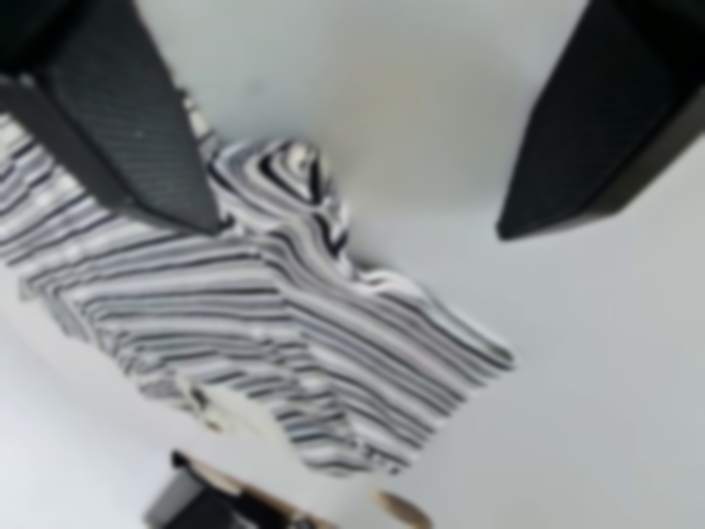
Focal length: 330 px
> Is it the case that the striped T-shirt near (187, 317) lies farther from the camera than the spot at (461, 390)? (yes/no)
Yes
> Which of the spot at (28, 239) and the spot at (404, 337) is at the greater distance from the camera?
spot at (28, 239)
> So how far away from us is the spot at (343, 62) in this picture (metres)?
0.093
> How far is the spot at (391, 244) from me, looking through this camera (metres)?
0.120
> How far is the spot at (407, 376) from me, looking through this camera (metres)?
0.158
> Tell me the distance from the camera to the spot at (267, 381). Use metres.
0.226
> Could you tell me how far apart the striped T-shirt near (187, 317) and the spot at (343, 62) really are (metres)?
0.204
